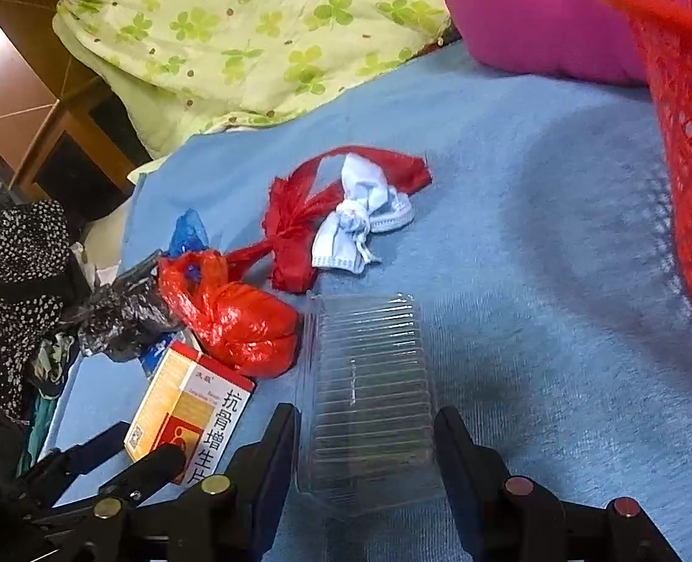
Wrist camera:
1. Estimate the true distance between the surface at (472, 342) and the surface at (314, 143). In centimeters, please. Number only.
38.5
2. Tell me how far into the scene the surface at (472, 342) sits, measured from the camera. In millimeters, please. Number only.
173
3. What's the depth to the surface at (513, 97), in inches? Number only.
11.7
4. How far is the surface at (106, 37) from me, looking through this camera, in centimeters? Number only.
74.9
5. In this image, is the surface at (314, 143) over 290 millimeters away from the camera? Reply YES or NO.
YES
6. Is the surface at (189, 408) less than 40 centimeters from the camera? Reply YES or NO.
YES
